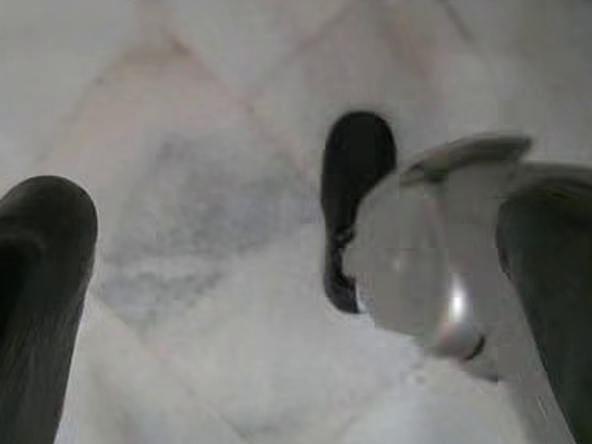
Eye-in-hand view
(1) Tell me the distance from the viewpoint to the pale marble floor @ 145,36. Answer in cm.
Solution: 59.7 centimetres
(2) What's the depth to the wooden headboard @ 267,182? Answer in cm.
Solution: wooden headboard not found
